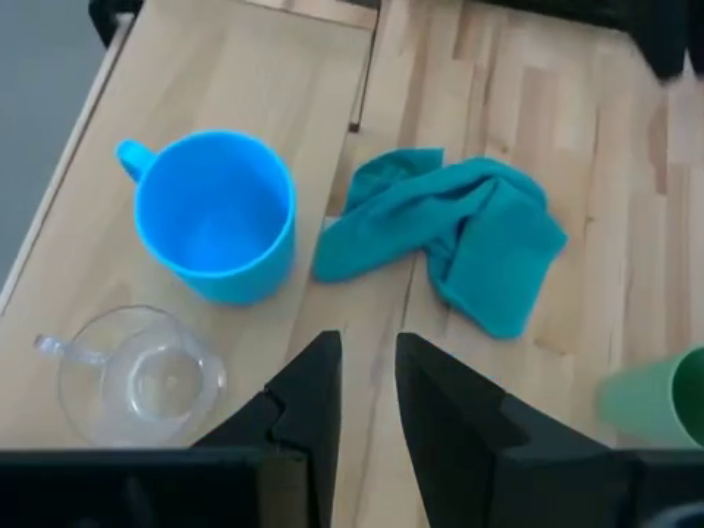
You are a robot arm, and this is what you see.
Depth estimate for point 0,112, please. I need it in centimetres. 144.6 centimetres
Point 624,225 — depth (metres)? 0.541 metres
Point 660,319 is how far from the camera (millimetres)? 512 millimetres
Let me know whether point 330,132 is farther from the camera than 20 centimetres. yes
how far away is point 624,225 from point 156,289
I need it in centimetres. 49.2 centimetres
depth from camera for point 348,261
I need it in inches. 19.6 inches
